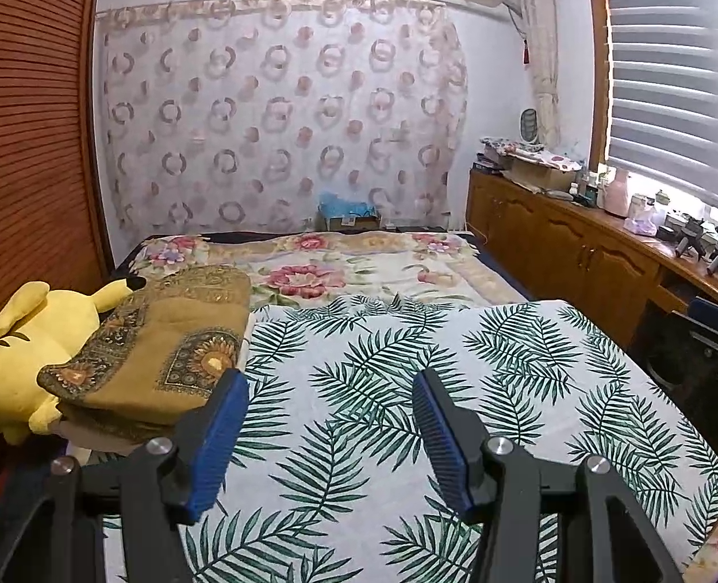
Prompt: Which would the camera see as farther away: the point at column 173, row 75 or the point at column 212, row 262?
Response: point at column 173, row 75

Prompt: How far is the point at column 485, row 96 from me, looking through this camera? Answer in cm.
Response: 202

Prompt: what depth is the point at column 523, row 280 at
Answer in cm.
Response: 185

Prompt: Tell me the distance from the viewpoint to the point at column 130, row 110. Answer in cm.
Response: 153

